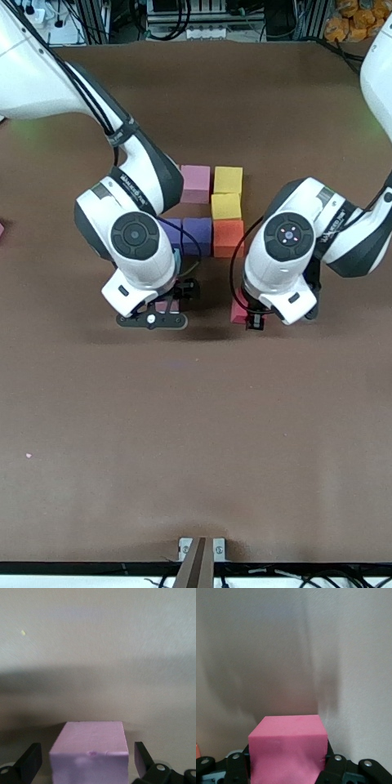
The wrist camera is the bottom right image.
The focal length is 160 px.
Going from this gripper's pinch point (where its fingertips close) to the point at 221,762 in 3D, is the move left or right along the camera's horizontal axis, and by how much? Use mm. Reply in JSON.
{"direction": "left", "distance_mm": 50}

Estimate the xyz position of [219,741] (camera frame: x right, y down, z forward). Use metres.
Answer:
(-0.091, 0.068, 0.195)

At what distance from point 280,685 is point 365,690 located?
0.092 metres

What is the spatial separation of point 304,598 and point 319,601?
0.015 meters

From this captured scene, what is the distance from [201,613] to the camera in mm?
166

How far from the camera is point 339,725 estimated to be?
17.7cm

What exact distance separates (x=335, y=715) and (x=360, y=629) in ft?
0.307

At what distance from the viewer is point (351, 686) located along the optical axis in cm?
16.7

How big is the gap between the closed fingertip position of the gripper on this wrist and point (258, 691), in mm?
69

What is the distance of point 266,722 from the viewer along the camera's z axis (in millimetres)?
149

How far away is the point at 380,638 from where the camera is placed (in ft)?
0.508

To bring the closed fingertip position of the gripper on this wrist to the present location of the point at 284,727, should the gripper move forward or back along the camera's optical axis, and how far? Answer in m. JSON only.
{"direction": "back", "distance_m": 0.032}

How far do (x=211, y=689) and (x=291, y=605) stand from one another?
0.413ft

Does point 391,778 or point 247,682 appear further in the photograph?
point 247,682

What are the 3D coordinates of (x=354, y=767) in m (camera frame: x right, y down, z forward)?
(0.043, 0.057, 0.108)

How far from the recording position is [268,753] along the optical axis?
115 millimetres

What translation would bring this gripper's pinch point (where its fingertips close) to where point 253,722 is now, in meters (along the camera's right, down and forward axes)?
(-0.044, -0.022, 0.022)

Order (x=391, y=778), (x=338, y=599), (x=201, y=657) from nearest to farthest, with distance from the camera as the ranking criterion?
(x=391, y=778) < (x=338, y=599) < (x=201, y=657)

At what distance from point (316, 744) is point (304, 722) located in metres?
0.033

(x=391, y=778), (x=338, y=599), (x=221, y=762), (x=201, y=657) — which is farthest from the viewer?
(x=201, y=657)

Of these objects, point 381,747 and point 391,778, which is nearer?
point 391,778

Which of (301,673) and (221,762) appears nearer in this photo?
(221,762)

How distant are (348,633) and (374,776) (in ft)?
0.412

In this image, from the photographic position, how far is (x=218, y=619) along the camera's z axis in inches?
6.52

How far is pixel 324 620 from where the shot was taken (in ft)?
0.513

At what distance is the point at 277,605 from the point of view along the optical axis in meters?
0.158

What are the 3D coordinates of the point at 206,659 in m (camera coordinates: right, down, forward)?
(-0.095, -0.029, 0.175)
